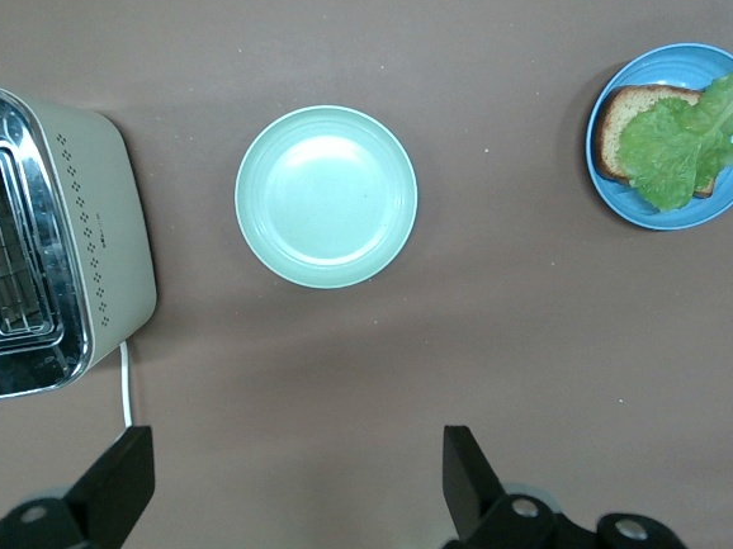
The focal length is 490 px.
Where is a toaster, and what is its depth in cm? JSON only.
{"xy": [29, 174], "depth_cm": 37.5}
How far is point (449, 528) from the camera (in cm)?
63.2
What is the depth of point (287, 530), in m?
0.631
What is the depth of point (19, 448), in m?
0.609
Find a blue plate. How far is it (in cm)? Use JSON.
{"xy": [689, 66], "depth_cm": 53.7}
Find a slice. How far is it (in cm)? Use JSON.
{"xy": [627, 102], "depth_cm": 52.6}
